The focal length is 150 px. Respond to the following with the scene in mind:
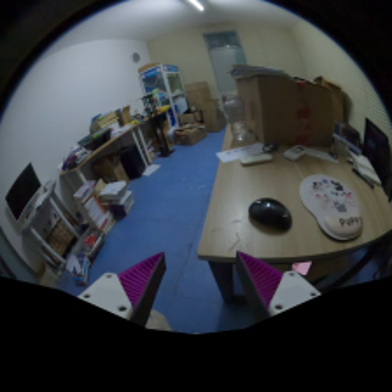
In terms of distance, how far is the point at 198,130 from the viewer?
2.711 metres

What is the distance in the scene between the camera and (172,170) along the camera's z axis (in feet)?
7.076

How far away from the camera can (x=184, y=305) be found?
2.563ft

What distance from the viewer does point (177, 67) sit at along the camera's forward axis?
114.99 inches

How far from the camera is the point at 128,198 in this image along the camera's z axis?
1.615m

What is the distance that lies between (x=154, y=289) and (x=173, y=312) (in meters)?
0.929

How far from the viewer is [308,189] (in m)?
0.345

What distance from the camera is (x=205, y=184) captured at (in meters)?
1.731

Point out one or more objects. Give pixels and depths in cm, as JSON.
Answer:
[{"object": "large cardboard box", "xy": [289, 109], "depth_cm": 46.5}, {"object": "black mouse", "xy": [270, 214], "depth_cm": 29.0}, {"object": "light wooden desk", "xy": [245, 189], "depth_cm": 41.1}]

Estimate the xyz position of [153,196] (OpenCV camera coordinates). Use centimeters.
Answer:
(-50.7, 1.5, 175.5)

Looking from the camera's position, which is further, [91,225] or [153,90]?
[153,90]

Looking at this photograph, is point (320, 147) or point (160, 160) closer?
point (320, 147)

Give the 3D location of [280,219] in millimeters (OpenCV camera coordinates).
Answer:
(175, 50, 280)

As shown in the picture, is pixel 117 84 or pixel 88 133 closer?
pixel 88 133

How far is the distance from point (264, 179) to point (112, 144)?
2521mm

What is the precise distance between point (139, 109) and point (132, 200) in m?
2.231

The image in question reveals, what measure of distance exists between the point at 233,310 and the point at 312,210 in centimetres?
76.9

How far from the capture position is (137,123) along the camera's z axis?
2.104 metres
